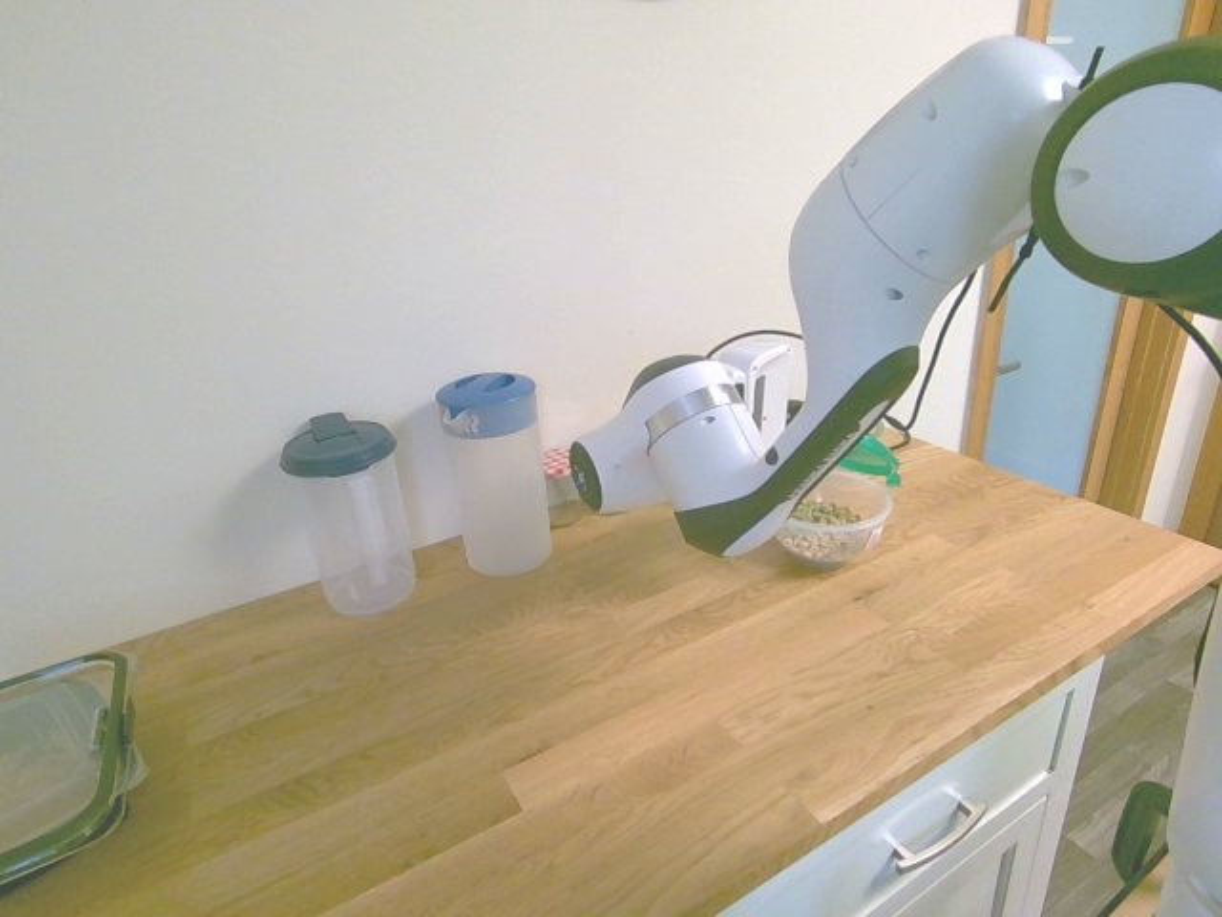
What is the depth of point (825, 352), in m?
0.504
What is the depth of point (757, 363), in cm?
75.8
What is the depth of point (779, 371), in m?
0.792
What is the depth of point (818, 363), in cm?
51.3
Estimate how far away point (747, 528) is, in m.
0.608
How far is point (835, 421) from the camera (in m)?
0.521
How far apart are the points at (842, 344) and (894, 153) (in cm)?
11.9
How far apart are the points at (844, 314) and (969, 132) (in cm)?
12.3
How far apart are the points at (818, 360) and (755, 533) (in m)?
0.168
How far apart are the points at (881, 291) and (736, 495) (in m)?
0.203
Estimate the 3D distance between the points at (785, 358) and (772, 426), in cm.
7.6
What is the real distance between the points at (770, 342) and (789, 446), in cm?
25.8
